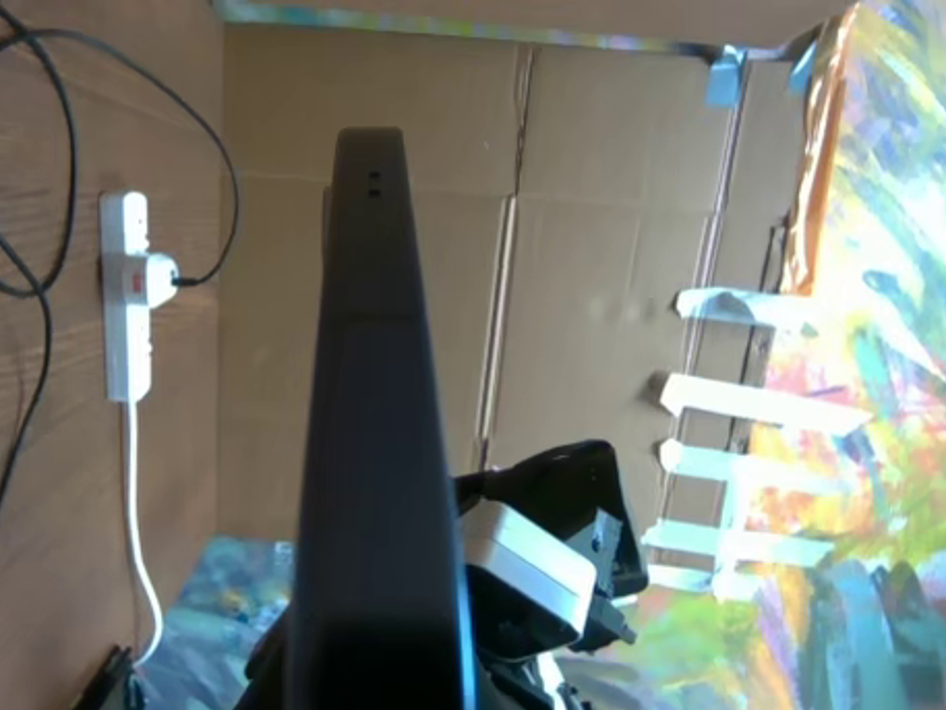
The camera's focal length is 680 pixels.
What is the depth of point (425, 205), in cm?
101.0
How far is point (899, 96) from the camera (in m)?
0.961
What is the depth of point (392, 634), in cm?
6.2
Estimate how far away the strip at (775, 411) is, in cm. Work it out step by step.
Real size: about 32.8 cm
Edges: (663, 392), (857, 426)
Apparent size = sqrt((857 - 663)^2 + (426 - 392)^2) = 197 px
Distance from the camera = focal length * real size / apparent size = 680 * 32.8 / 197 = 113.2 cm
